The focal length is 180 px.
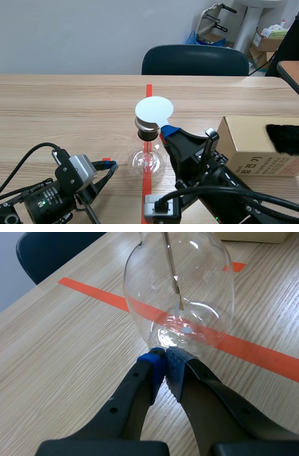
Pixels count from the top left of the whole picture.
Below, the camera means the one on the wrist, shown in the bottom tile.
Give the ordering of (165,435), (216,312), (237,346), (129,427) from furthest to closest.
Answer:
(216,312) → (237,346) → (165,435) → (129,427)

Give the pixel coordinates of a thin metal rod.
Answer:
(170, 260)

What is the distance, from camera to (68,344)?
0.249 meters

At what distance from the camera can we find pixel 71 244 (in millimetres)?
474

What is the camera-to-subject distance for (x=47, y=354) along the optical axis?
25.0cm

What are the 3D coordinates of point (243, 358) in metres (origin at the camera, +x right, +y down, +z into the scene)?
(0.081, 0.009, 0.160)

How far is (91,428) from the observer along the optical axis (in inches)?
2.25

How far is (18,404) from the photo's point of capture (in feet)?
0.694

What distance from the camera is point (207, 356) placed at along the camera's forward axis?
0.172 m

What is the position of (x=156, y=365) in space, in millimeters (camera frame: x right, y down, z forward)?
(3, 11, 105)

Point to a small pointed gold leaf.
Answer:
[181,302]

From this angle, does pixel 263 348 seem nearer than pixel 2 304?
Yes

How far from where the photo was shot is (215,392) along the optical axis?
0.074 metres

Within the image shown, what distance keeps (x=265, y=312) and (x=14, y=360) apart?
0.330 metres

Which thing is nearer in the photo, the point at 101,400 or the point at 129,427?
the point at 129,427

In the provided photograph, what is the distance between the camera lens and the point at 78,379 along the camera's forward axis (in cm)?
20.5

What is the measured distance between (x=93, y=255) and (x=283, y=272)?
371 mm

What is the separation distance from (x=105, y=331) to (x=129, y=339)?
4.3 centimetres

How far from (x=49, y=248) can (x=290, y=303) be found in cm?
52.0
